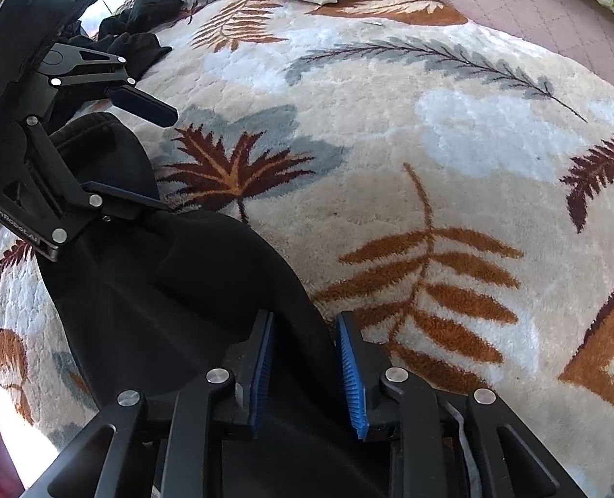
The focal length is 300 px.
Question: What's the depth to the spot at pixel (241, 395) in mm?
Answer: 72 millimeters

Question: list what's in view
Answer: Two black grippers, a piece of black fabric, and a pale leaf-patterned blanket with a bit of pinkish quilted fabric and some dark cloth at the top.

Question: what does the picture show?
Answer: Two robot-style grippers are at a piece of black cloth lying on a cream blanket with brown and grey leaf prints.

Question: So how far away from us is the point at pixel (177, 277) in this picture in mm?
Answer: 132 millimeters

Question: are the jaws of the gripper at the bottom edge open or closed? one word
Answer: Open

Question: The spot at pixel (210, 104) vs the spot at pixel (222, 342): is the first one nearer the camera?
Answer: no

